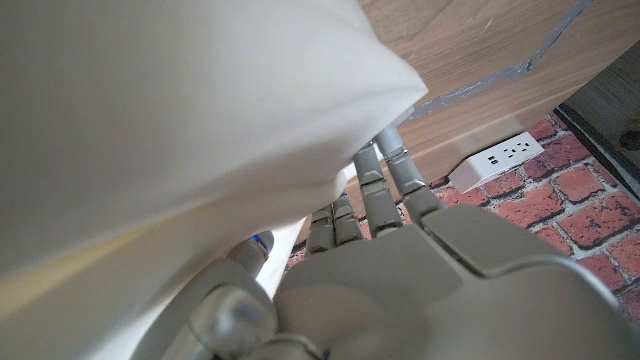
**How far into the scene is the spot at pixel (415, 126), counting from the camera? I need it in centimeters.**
22.6 cm from the camera.

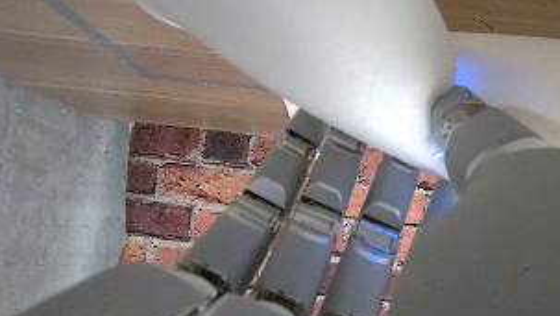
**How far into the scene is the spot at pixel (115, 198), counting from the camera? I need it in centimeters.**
95.0 cm from the camera.

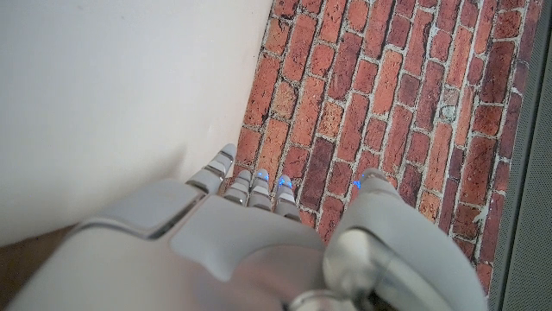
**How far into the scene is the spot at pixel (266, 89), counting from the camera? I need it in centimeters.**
53.1 cm from the camera.

